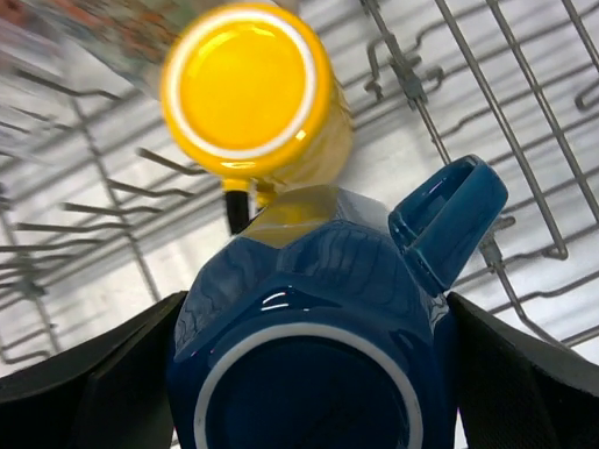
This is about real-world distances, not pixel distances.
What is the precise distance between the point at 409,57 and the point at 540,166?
4.62 inches

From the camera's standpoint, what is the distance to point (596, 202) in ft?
0.904

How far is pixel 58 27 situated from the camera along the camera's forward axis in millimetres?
220

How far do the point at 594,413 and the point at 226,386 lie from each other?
68mm

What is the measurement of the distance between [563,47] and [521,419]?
11.84 inches

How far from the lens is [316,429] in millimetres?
98

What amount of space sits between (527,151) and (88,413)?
307 millimetres

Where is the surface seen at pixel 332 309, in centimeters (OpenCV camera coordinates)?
(0.7, 1.8, 9.5)

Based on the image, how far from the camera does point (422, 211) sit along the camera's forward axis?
0.129 meters

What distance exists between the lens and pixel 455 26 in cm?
26.5

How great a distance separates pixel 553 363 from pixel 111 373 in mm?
87

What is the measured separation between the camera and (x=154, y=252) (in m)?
0.363

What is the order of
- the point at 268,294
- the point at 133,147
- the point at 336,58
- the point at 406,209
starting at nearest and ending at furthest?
the point at 268,294 → the point at 406,209 → the point at 336,58 → the point at 133,147

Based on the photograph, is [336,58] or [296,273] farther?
[336,58]

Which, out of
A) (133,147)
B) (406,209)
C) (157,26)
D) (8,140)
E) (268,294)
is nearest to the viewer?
(268,294)

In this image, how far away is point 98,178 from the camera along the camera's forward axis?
1.205 feet

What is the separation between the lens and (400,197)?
0.325m

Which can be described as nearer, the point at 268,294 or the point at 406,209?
the point at 268,294

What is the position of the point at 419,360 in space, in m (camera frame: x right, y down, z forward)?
(0.025, 0.029, 0.095)

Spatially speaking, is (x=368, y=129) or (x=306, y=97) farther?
(x=368, y=129)

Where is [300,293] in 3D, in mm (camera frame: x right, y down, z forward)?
(0, 15, 98)

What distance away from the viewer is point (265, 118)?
209mm

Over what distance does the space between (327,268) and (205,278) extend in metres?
0.032
